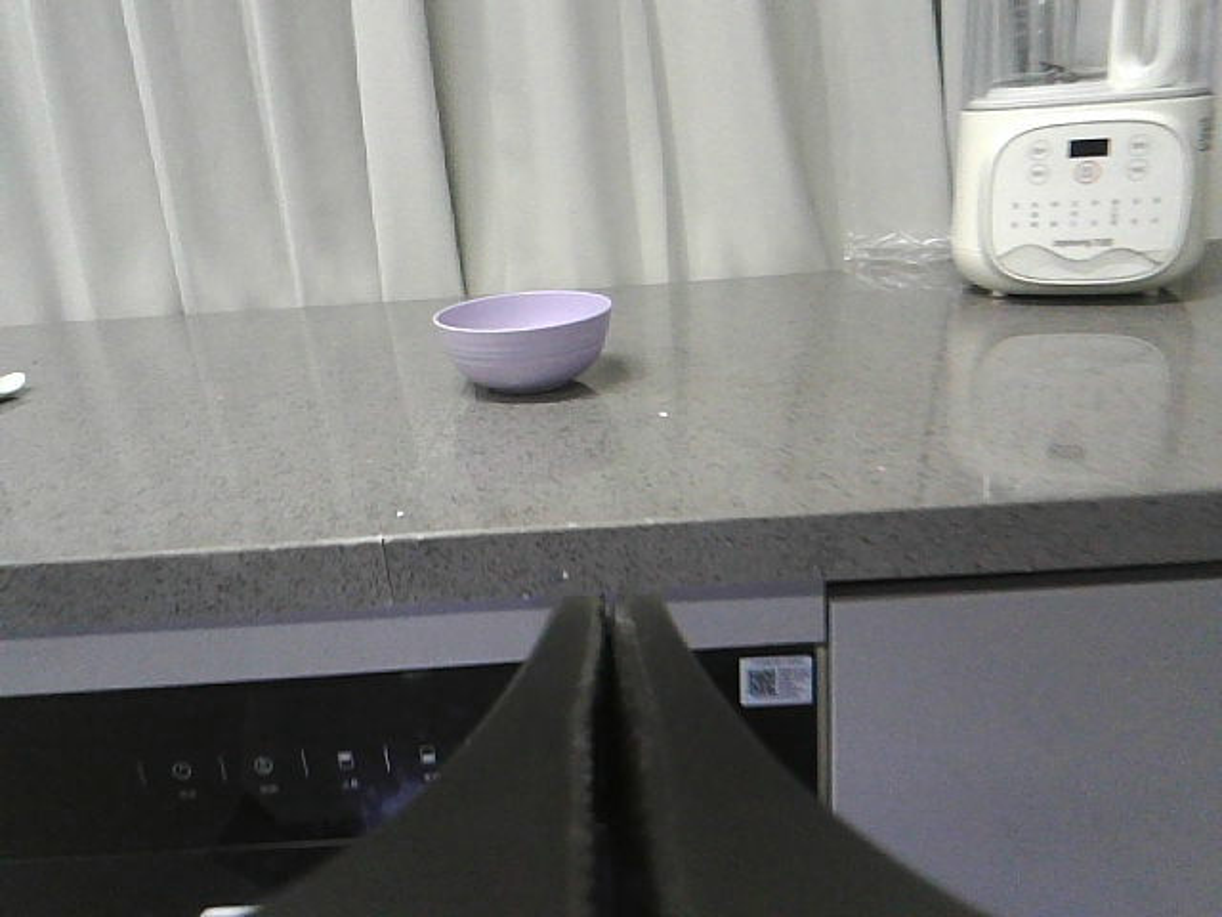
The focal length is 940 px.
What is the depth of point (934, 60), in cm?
100.8
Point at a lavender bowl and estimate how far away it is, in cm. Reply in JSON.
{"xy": [516, 342], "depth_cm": 64.9}
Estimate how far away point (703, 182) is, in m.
1.067
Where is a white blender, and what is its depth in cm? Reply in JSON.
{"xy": [1089, 113], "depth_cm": 76.9}
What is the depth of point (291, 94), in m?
1.023
